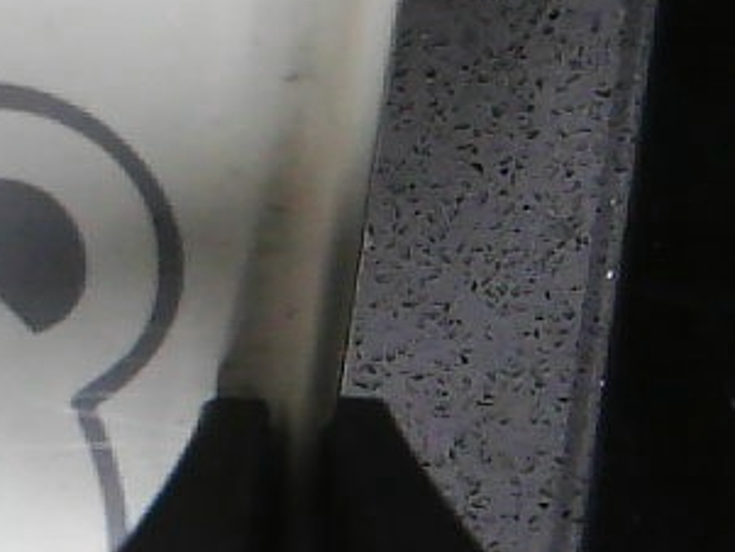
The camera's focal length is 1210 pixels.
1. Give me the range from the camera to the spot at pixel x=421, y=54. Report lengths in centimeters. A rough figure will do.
about 28 cm
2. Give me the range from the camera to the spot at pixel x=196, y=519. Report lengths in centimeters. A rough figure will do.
about 9 cm
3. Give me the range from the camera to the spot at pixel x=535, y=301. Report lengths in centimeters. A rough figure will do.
about 29 cm
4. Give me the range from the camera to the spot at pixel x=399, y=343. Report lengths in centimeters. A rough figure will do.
about 29 cm
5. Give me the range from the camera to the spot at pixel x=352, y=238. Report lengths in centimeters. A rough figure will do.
about 14 cm
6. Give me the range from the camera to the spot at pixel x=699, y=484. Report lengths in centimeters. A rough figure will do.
about 28 cm
